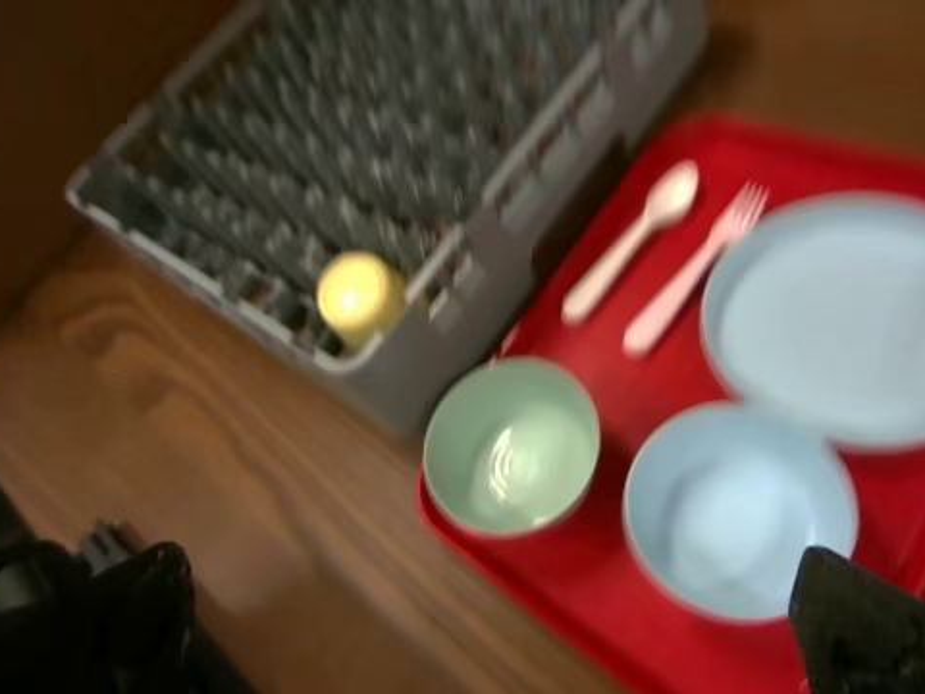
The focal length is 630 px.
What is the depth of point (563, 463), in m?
0.429
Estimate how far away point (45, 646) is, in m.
0.065
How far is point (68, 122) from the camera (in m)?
0.743
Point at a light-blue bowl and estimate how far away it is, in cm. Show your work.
Location: (739, 484)
Edge pixels: (656, 581), (816, 436)
Span in the image = √((816 − 656)² + (581 − 436)²) = 216 px
Actual span ≈ 12.1 cm
Depth = focal length × actual span / span in the image = 630 × 12.1 / 216 = 35.3 cm
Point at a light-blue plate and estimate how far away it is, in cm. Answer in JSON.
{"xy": [872, 317], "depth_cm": 41.1}
